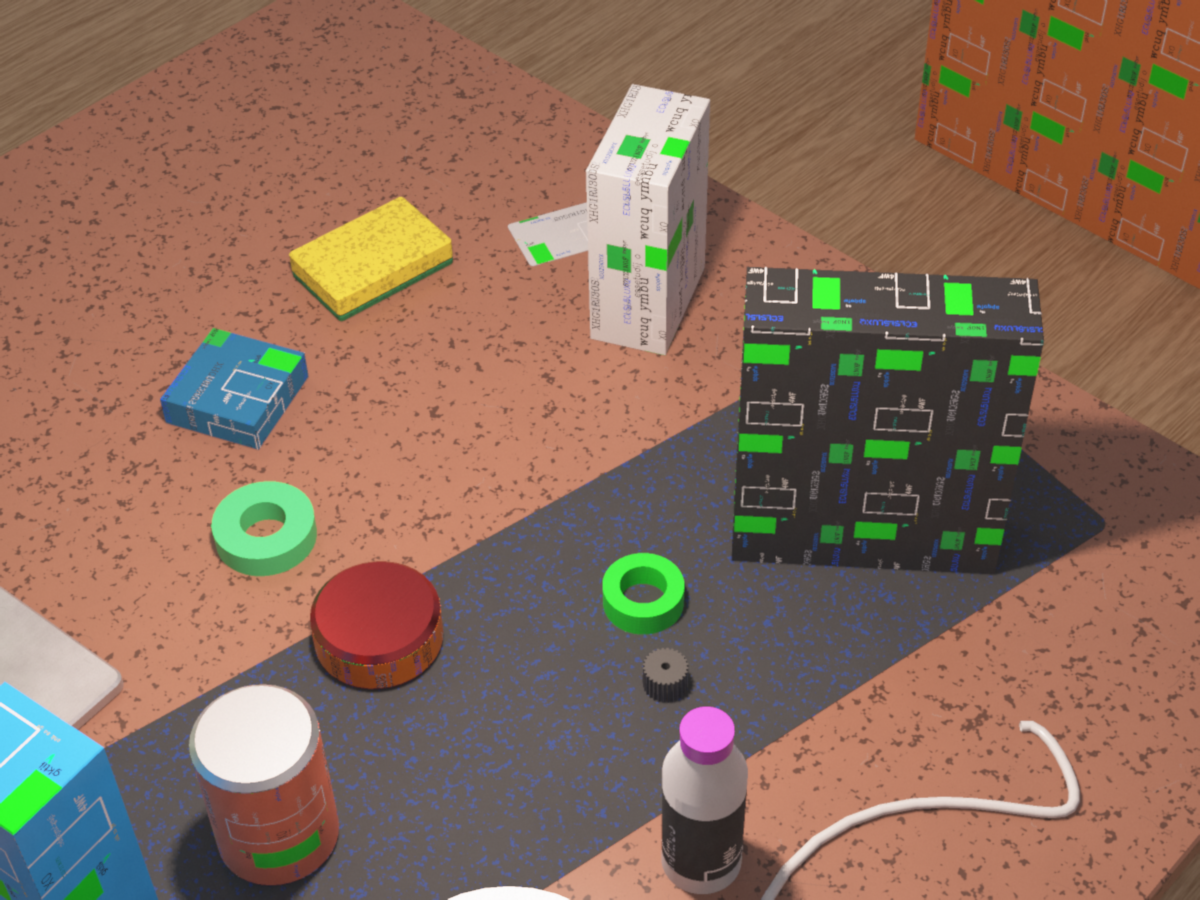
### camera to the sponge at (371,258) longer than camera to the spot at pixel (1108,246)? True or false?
False

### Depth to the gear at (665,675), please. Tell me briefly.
The camera sees the gear at (665,675) at a depth of 125 cm.

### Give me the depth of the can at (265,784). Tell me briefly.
In this image, the depth of the can at (265,784) is roughly 109 cm.

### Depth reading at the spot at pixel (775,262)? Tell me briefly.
From where the picture was taken, the spot at pixel (775,262) is about 154 cm away.

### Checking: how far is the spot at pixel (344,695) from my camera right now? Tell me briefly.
The camera sees the spot at pixel (344,695) at a depth of 127 cm.

